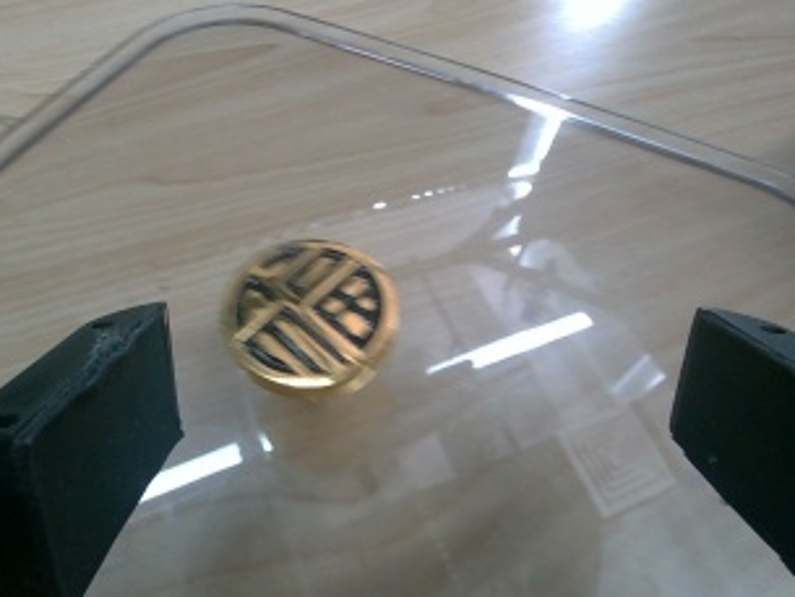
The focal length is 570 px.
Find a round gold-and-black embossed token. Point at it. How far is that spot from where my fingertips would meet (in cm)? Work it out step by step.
Where the fingertips would meet: at (421, 350), depth ≈ 11.4 cm
Round gold-and-black embossed token: at (314, 308), depth ≈ 10.9 cm
Ahead = object depth - fingertip depth = 10.9 - 11.4 = -0.5 cm
Right of the fingertips ≈ -2.1 cm
Down from the fingertips ≈ -0.8 cm
Distance = sqrt(ahead^2 + right^2 + down^2) = sqrt((-0.5)^2 + (-2.1)^2 + (-0.8)^2) = 2.3 cm
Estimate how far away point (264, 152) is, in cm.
17.8
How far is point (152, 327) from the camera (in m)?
0.088
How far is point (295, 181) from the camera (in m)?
0.171
